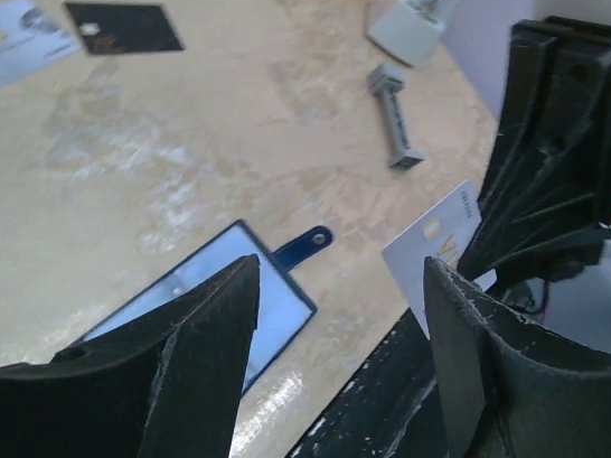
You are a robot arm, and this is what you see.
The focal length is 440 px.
The longest measurement of the black card is around 3.1 inches.
